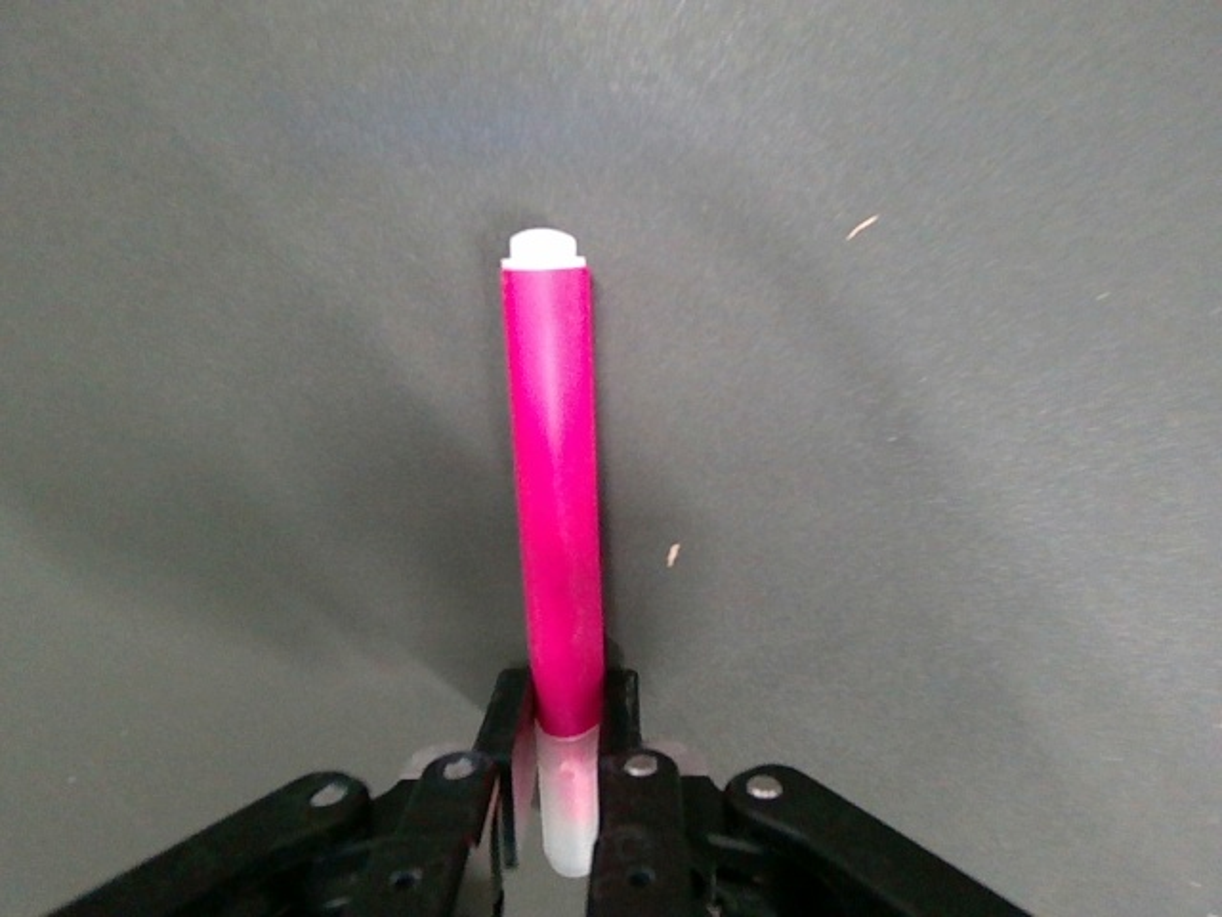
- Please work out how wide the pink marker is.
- 1.4 cm
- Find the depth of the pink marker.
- 13.6 cm
